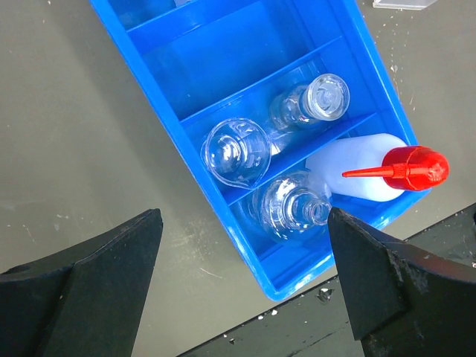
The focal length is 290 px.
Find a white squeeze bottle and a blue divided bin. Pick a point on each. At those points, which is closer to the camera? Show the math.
White squeeze bottle: at (420, 170), depth ~ 19.8 cm
Blue divided bin: at (210, 61), depth ~ 30.4 cm
Comparison: 19.8 < 30.4
Closer to the camera: white squeeze bottle
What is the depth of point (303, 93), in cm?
24.8
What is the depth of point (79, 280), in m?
0.077
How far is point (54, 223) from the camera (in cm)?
27.6
